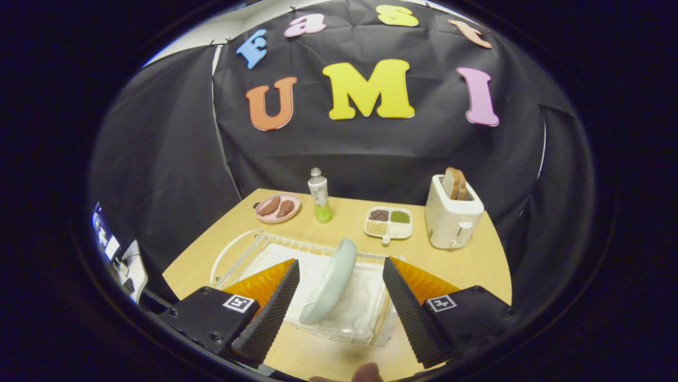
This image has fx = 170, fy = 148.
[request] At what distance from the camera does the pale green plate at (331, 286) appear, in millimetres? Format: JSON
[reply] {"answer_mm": 201}
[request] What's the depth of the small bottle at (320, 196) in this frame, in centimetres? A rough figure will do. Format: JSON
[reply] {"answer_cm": 55}
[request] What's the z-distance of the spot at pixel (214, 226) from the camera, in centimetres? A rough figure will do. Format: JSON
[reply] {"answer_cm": 63}
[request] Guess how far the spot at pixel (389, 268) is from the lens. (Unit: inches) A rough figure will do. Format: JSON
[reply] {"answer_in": 5}
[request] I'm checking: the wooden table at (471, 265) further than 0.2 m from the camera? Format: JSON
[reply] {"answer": true}
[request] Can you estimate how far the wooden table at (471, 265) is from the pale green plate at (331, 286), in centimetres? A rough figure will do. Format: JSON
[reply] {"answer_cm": 44}
